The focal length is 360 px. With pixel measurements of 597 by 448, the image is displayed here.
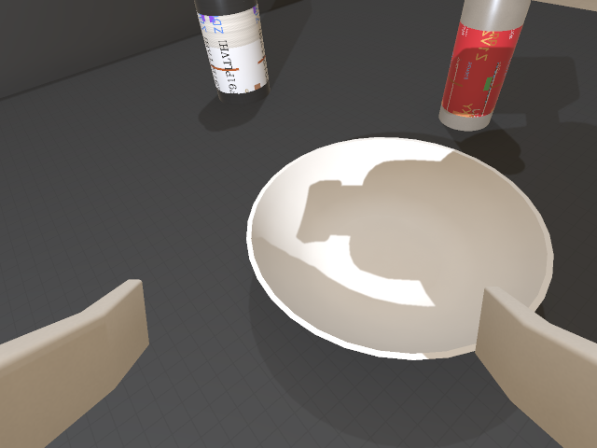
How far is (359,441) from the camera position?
6.98 inches

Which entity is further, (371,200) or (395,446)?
(371,200)

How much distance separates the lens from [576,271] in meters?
0.233

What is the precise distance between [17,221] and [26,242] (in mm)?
34

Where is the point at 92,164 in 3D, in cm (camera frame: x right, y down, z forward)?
(-21.0, -6.0, 36.3)

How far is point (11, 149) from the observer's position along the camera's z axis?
397 mm

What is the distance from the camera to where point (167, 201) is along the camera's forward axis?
0.315 metres

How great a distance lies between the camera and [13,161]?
0.381 m

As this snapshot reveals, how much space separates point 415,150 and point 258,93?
22.1 cm

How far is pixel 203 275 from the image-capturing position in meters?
0.255

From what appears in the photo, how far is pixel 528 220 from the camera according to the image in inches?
8.62

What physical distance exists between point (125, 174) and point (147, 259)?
0.121 m

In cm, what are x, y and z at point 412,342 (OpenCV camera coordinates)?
(6.0, 6.2, 18.8)

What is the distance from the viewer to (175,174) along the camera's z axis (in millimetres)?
341

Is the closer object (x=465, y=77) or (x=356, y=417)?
(x=356, y=417)

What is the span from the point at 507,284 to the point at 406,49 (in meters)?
0.401
